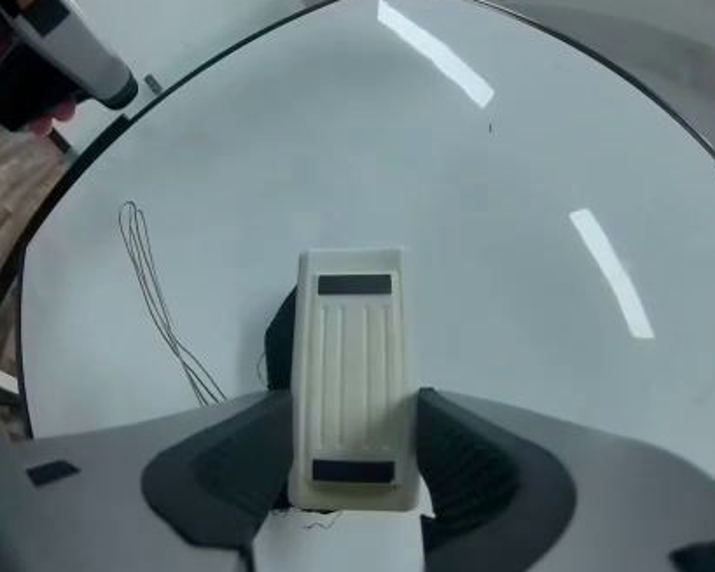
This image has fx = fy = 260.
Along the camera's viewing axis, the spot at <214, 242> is 19.7 centimetres out.
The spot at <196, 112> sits 26.5 centimetres from the camera.
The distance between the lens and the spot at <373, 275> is 12.0 centimetres.
